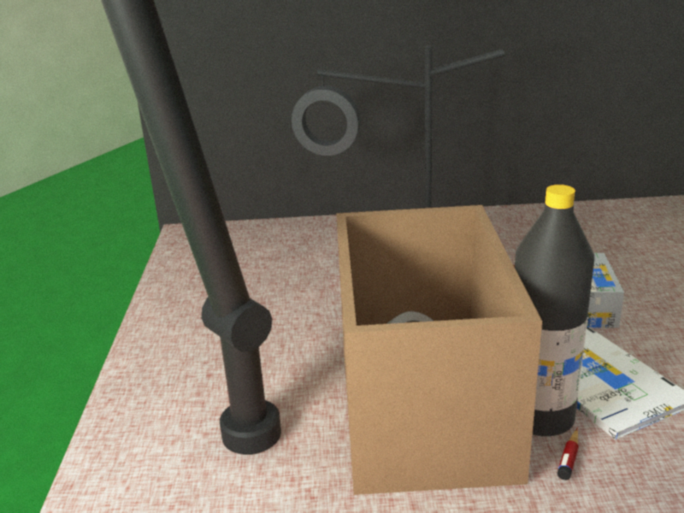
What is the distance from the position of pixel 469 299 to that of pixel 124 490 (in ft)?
1.732

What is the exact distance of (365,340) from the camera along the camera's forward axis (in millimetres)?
758

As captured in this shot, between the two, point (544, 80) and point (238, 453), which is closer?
point (238, 453)

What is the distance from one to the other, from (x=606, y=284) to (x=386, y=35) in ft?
2.028

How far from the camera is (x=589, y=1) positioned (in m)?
1.381

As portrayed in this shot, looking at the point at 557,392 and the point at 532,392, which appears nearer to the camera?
the point at 532,392

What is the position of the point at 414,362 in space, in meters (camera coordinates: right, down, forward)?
(0.075, 0.110, 0.772)

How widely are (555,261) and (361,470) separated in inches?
12.51

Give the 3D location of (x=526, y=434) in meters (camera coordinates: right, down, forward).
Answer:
(0.203, 0.196, 0.821)

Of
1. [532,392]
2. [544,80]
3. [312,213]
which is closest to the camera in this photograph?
[532,392]

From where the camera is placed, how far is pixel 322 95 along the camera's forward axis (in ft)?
3.901

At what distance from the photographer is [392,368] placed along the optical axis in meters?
0.774

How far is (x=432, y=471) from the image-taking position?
2.758 feet

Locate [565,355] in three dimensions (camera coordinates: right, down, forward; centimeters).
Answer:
(26.1, 11.5, 87.1)

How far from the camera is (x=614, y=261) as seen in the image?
4.337ft

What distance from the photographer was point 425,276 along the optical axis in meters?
1.056

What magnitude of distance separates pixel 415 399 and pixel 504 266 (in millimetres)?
191

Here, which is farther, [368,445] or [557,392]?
[557,392]

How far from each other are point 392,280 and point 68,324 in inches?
73.51

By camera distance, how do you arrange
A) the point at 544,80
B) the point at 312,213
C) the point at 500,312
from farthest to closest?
1. the point at 312,213
2. the point at 544,80
3. the point at 500,312

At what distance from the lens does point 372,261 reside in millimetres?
1042

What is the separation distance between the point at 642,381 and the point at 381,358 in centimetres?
43.0
